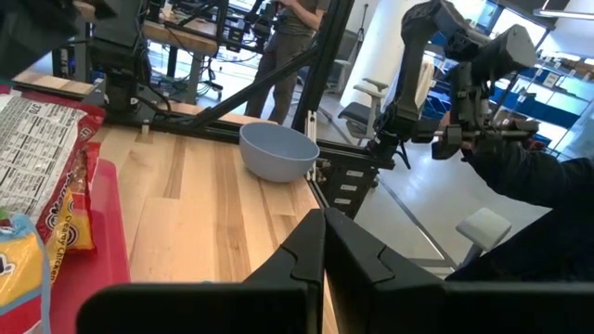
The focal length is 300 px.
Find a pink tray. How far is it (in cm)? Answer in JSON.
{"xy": [94, 270], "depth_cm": 29.2}
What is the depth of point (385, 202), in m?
2.541
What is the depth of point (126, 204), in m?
0.392
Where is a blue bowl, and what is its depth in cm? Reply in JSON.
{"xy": [290, 162], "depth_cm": 50.0}
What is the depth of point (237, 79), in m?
3.613
